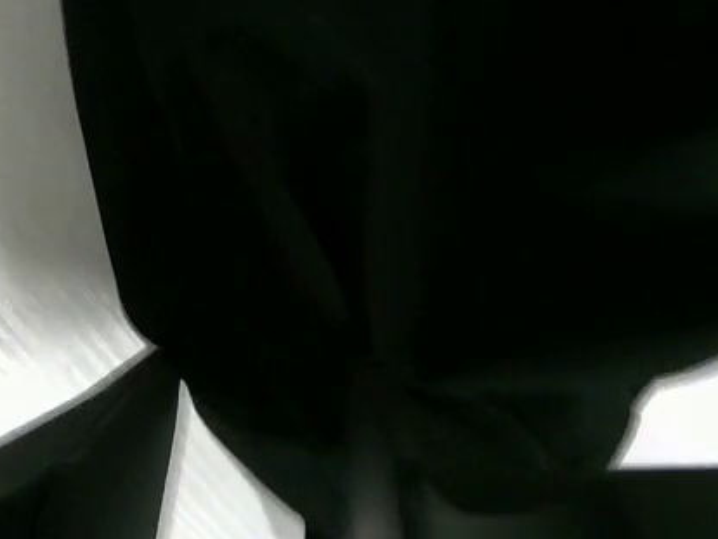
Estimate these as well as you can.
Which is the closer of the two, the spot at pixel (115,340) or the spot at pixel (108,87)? The spot at pixel (108,87) is closer to the camera.
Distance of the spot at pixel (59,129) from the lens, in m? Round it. Around 0.13 meters.
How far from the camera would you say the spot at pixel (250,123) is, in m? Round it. 0.14 meters.
